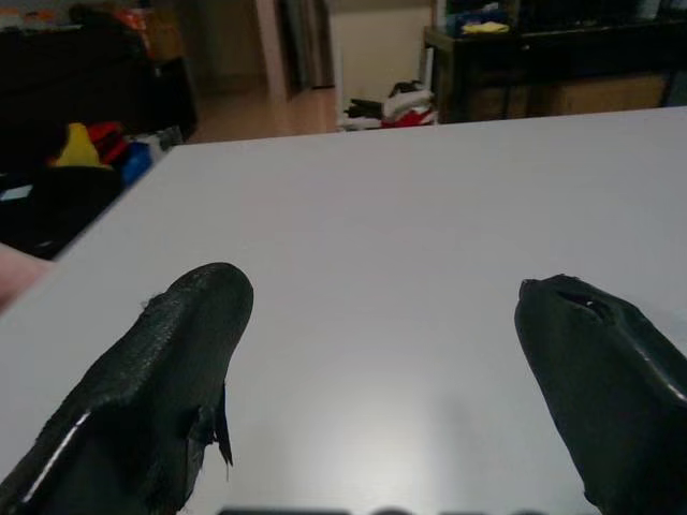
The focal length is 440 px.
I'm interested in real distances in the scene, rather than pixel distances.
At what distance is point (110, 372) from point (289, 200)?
0.442m

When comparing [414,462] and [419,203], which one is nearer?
[414,462]

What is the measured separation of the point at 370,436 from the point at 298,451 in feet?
0.127

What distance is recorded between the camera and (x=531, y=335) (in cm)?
9.4

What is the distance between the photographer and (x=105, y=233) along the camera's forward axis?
1.510 ft

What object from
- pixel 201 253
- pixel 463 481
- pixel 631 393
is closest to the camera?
pixel 631 393

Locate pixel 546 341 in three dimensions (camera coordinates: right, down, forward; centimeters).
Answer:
(4.0, 1.7, 8.8)

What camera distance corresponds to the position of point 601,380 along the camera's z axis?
0.244ft

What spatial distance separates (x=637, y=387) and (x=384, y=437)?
0.184m

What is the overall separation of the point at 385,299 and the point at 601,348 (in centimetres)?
25.8

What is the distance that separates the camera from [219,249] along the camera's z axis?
0.415 metres

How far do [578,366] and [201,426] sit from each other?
0.224ft

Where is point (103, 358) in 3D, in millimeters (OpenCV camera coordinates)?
(-37, 15, 66)

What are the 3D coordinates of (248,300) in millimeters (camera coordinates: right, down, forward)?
(-23, 10, 101)

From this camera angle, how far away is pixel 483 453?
0.716ft

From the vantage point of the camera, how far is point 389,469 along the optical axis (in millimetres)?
217

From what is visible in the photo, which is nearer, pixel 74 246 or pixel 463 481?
pixel 463 481

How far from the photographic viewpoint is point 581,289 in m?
0.080

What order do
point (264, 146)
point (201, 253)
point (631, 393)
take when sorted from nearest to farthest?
point (631, 393) → point (201, 253) → point (264, 146)

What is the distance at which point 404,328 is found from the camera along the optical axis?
0.301 meters

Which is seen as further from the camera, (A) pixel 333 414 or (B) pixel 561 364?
(A) pixel 333 414

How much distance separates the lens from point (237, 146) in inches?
26.69

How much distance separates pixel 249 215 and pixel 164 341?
417 millimetres
